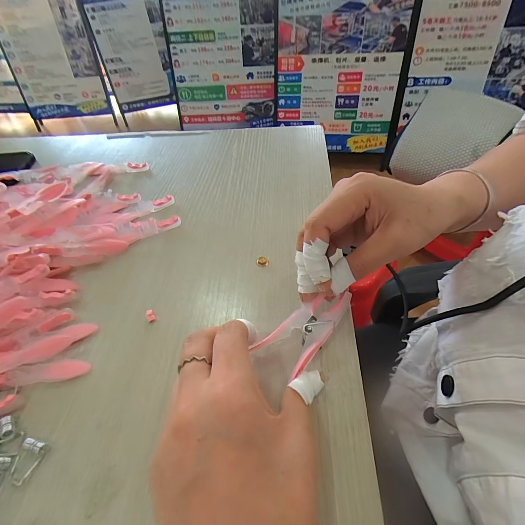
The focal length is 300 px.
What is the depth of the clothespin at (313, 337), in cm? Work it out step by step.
Opposite edges: (249, 349), (350, 294)
True size: about 8.2 cm
Apparent size = sqrt((350 - 249)^2 + (349 - 294)^2) = 115 px
Distance from the camera = focal length * true size / apparent size = 300 * 8.2 / 115 = 21.4 cm
